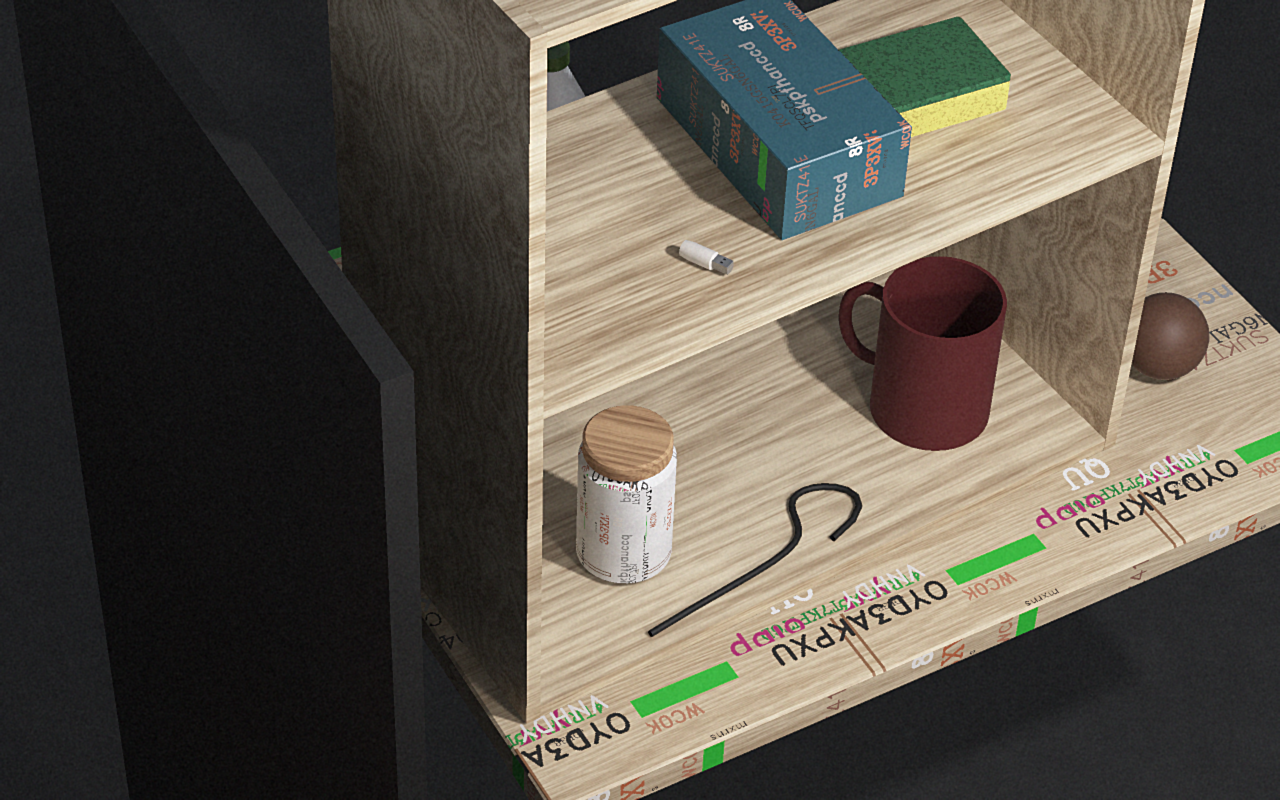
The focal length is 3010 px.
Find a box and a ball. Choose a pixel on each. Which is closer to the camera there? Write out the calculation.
Box: at (782, 114), depth ~ 195.2 cm
Ball: at (1170, 337), depth ~ 226.2 cm
Comparison: 195.2 < 226.2
Closer to the camera: box
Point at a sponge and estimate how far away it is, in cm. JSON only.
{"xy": [934, 74], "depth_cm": 203.4}
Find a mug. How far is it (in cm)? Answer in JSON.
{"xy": [924, 369], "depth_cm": 217.4}
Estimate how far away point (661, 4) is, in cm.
167.6
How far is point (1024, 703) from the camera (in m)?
2.99
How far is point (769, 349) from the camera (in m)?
2.30
